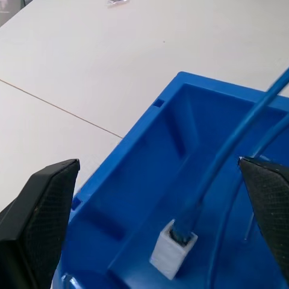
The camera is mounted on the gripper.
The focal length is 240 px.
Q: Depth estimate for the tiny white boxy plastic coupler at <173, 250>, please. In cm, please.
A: around 15.9 centimeters
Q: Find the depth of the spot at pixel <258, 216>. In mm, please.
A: around 90 millimeters
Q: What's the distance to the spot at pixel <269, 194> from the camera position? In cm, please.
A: around 8.2 centimeters
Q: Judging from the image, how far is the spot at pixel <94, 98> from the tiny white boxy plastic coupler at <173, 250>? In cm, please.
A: around 24.6 centimeters
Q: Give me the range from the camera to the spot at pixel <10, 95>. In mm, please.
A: around 419 millimeters
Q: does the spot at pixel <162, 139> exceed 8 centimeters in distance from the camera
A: yes
